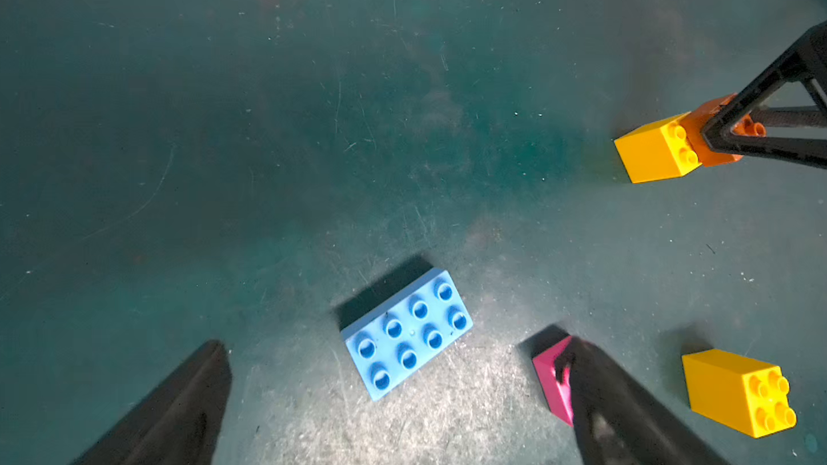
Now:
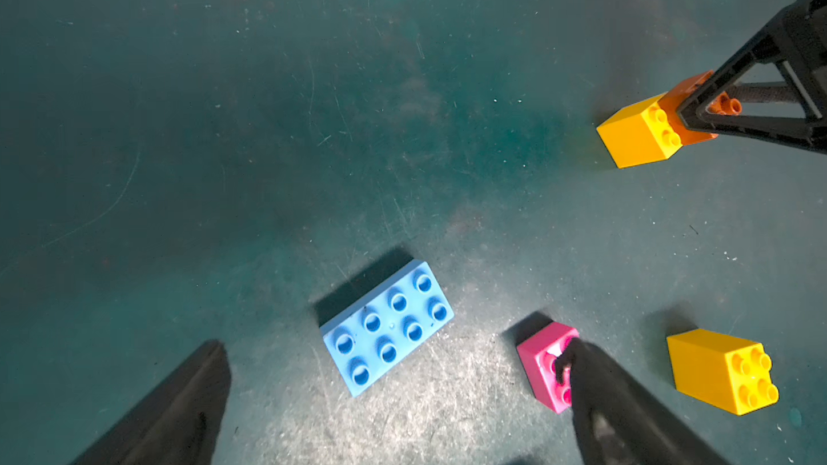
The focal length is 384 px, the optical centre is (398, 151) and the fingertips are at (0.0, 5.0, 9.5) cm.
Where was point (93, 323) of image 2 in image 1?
[124, 317]
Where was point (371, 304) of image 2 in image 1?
[392, 310]
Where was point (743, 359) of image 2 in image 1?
[761, 381]
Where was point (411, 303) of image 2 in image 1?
[432, 310]
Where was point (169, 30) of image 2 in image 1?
[204, 35]
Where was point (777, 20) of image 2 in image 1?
[804, 38]
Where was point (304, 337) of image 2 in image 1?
[325, 340]
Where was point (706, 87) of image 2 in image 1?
[731, 107]
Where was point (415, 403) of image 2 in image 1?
[432, 411]
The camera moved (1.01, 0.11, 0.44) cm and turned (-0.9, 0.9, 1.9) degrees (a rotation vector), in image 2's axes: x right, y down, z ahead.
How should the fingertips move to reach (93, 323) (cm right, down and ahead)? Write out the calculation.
In image 1: (124, 317)
Lens distortion: small
With the camera's turn undone = (124, 317) rotated by (0.9, -0.9, -1.9) degrees = (122, 321)
Parallax in x = 122 - 93 = 29 px
Pixels from centre = 122 - 398 = -276 px
Depth = (focal length · move right - pixels from centre · move ahead) / parallax = (384 · 1.01 - (-276) · 0.44) / 29 = (387.84 - (-121.44)) / 29 = 509.28 / 29 = 17.6 cm
Right of the camera ≈ -14.0 cm
Down from the camera ≈ 7.4 cm
Offset = (right, down, depth) - fingertips = (-14.0, 7.4, 17.6) - (0.0, 5.0, 9.5) = (-14.0, 2.4, 8.1) cm
Is that point where the fingertips would close? no
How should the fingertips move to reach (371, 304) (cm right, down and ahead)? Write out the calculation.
In image 1: (392, 310)
Lens distortion: small
With the camera's turn undone = (392, 310) rotated by (0.9, -0.9, -1.9) degrees = (391, 303)
Parallax in x = 391 - 371 = 20 px
Pixels from centre = 391 - 398 = -7 px
Depth = (focal length · move right - pixels from centre · move ahead) / parallax = (384 · 1.01 - (-7) · 0.44) / 20 = (387.84 - (-3.08)) / 20 = 390.92 / 20 = 19.5 cm
Right of the camera ≈ -1.4 cm
Down from the camera ≈ 7.3 cm
Offset = (right, down, depth) - fingertips = (-1.4, 7.3, 19.5) - (0.0, 5.0, 9.5) = (-1.4, 2.3, 10.0) cm
Is that point where the fingertips would close? no
